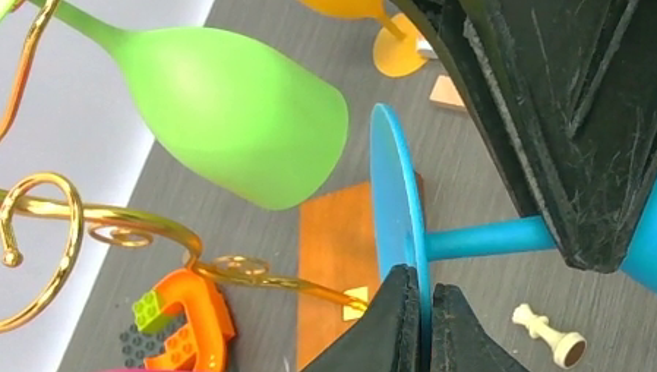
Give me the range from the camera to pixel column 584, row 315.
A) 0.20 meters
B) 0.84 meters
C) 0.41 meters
C

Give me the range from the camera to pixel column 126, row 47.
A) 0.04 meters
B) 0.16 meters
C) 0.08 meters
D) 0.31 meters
D

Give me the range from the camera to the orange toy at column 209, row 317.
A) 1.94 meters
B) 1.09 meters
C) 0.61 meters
C

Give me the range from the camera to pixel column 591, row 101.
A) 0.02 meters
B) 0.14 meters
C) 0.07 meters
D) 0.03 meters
B

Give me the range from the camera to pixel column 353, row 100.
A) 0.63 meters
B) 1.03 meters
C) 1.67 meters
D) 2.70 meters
A

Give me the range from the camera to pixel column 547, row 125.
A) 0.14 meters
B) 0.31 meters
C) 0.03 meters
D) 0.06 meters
A

